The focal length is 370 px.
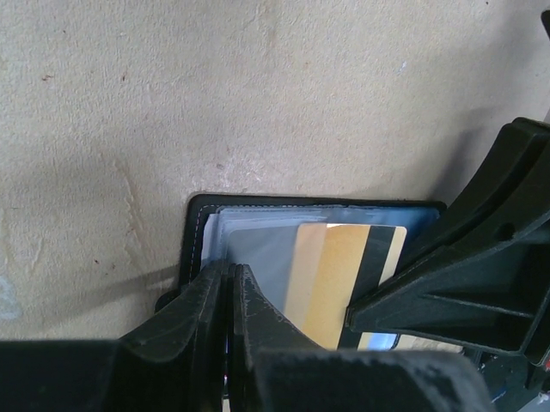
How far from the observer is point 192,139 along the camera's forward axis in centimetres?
13.3

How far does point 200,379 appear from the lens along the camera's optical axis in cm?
7.3

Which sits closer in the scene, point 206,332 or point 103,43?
point 206,332

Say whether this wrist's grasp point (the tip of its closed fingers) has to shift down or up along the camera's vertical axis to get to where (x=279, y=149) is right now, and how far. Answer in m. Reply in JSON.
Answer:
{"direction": "up", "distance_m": 0.049}

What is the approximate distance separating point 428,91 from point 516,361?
0.345 metres

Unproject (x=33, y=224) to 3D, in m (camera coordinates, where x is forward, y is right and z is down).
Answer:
(0.115, -0.079, 0.006)

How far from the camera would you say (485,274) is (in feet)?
0.581

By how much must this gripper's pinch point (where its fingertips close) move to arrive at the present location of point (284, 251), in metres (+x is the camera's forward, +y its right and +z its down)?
(0.018, 0.022, -0.005)

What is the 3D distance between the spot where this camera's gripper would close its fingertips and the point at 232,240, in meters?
0.012

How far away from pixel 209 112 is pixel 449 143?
0.471 ft

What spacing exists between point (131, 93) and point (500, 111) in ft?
0.691

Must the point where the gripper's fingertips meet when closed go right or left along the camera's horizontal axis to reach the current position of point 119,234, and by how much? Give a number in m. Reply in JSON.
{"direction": "left", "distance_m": 0.038}

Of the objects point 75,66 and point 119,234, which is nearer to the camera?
point 75,66

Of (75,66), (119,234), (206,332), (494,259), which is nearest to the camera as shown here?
(206,332)

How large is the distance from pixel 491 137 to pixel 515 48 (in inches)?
1.95

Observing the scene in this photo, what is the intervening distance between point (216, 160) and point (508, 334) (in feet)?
0.532

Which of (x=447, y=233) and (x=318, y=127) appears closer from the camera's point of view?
(x=318, y=127)

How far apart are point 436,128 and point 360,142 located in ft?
0.174

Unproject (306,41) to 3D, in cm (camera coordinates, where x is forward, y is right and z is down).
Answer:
(14.3, 1.2, -6.3)

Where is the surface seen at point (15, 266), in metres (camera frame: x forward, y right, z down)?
(0.116, -0.086, 0.020)

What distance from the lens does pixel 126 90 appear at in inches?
4.55

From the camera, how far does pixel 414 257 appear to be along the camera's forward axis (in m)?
0.187

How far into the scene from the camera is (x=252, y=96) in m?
0.140

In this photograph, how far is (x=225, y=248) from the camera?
0.151 meters

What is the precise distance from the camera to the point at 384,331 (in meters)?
0.190

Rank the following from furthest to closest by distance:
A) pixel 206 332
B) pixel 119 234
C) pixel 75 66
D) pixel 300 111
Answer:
1. pixel 300 111
2. pixel 119 234
3. pixel 75 66
4. pixel 206 332

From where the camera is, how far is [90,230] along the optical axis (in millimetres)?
125
